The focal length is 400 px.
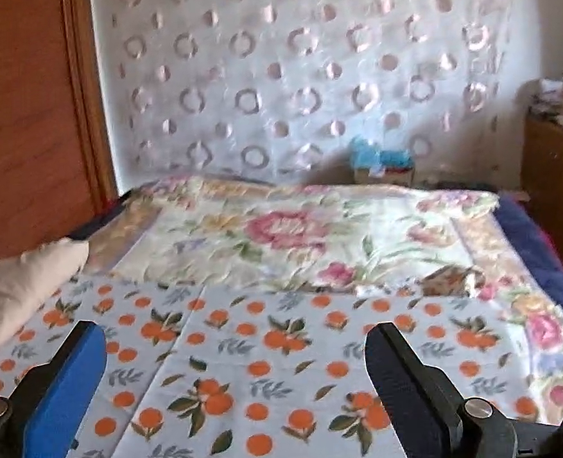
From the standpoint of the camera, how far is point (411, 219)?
3.926ft

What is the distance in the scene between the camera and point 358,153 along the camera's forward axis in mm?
1915

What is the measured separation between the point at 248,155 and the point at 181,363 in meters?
1.80

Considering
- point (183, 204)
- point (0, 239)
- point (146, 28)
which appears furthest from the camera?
point (146, 28)

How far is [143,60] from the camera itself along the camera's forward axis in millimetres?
1891

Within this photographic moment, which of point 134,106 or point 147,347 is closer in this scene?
point 147,347

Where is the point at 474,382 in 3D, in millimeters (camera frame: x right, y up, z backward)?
(183, -141, -323)

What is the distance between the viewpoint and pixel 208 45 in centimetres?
183.8

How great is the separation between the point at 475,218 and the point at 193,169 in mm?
1489

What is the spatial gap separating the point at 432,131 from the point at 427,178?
0.23 m

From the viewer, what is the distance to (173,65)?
1895 mm

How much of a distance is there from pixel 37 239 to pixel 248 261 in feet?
1.99

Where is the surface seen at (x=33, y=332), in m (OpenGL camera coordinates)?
(-0.274, -0.118, -0.375)

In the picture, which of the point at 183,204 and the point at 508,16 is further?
the point at 508,16

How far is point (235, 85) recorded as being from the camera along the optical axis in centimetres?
191.8

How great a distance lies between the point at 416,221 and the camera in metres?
1.18

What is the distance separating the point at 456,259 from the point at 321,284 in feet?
1.21

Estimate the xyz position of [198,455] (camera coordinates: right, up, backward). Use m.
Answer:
(-0.056, -0.164, -0.252)

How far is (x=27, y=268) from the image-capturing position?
1.464ft

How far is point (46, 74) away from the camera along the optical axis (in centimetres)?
96.7

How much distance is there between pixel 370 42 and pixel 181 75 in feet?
3.17

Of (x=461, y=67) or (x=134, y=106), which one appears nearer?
(x=461, y=67)

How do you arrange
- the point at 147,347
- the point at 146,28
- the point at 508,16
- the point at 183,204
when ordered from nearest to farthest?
the point at 147,347, the point at 183,204, the point at 508,16, the point at 146,28
